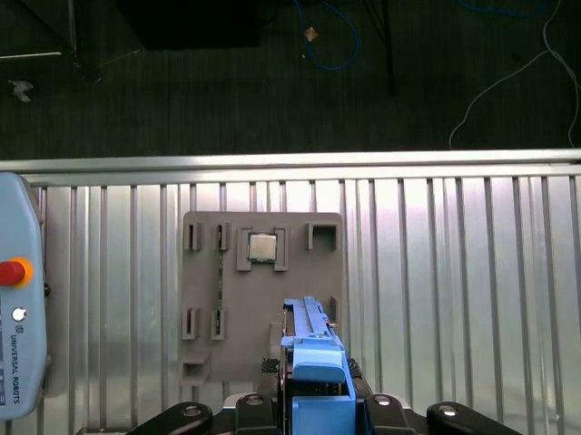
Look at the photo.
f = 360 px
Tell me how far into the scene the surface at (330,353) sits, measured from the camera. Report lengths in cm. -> Somewhere near 12.7 cm.
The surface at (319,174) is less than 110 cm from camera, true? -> Yep
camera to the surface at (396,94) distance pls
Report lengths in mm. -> Maybe 1327 mm.
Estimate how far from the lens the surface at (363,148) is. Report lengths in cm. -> The surface at (363,148) sits about 131.1 cm away.
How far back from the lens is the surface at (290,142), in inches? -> 51.4 in, roughly.
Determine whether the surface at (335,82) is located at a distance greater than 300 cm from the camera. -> Nope
